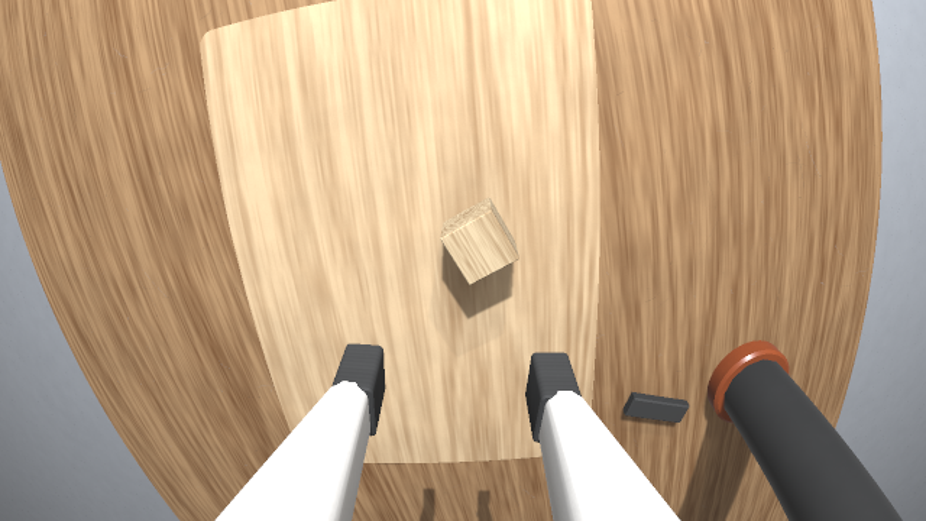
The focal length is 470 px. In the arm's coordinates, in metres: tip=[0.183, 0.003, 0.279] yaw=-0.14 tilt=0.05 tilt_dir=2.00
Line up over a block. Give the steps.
Block: at (479, 240)
Spot straight below the gripper: (467, 184)
Offset right in the image ≈ 0.010 m
Offset up in the image ≈ -0.030 m
Image right, in the arm's axes = (cos(yaw), sin(yaw)) = (cos(-0.14), sin(-0.14)) = (0.990, -0.140)
Image up, in the arm's axes = (-sin(yaw), cos(yaw)) = (0.140, 0.990)
Move = offset right · image right + offset up · image up = 0.010 · (0.990, -0.140) + (-0.030) · (0.140, 0.990) = (0.006, -0.031) m
New position = tip + move = (0.183, 0.003) + (0.006, -0.031) = (0.189, -0.028) m
Distance to move = √(0.006² + (-0.031)²) = 0.032 m
Already lined up (within 0.02 m)? 0.032 ≥ 0.02, so no
